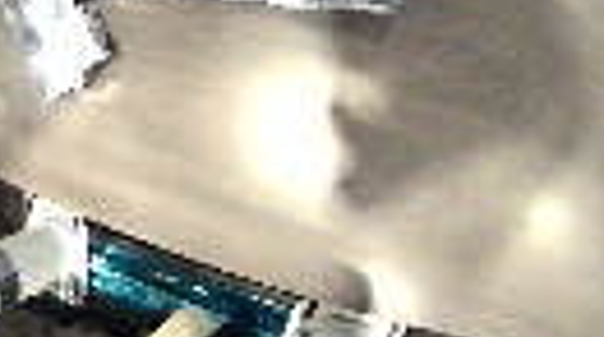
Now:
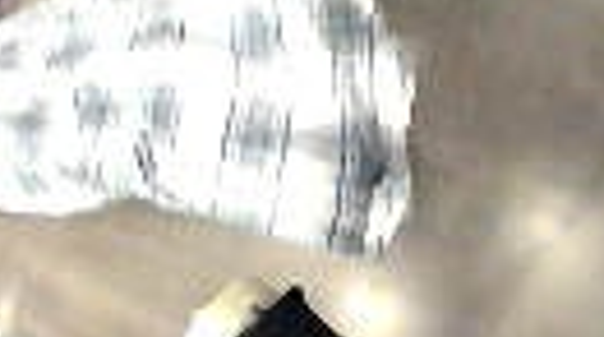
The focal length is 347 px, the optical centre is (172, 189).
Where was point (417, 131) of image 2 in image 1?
out of view
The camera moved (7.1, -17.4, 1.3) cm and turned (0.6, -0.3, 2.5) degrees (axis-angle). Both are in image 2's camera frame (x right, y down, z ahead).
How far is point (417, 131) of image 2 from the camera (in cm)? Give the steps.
In image 1: out of view, so can't triangulate
Estimated depth ≈ 17.7 cm
